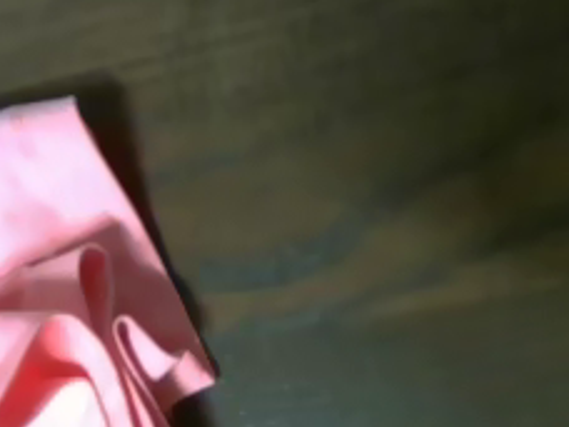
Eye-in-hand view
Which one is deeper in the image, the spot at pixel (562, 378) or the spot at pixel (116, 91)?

The spot at pixel (116, 91)

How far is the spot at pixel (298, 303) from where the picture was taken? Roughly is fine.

218 mm

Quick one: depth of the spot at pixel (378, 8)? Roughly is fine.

226 mm

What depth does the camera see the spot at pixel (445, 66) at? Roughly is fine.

220 mm

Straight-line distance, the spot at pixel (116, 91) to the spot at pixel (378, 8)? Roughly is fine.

78 mm

